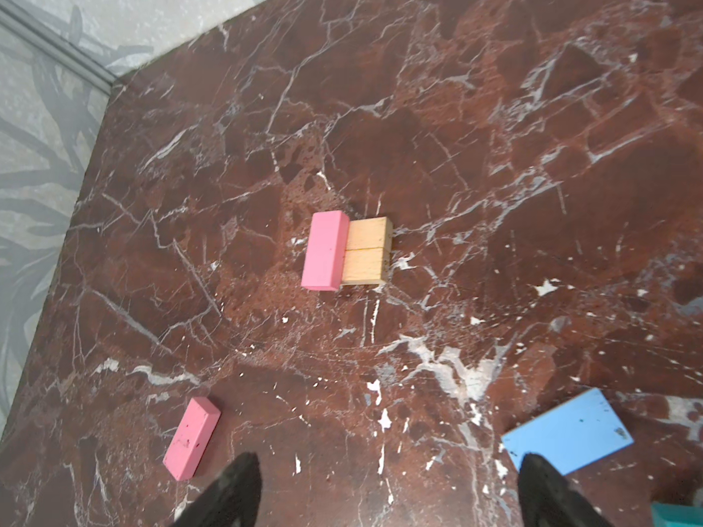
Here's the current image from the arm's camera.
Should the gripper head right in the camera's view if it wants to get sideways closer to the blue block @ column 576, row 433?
yes

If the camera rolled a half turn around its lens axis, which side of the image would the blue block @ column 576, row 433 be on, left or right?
left

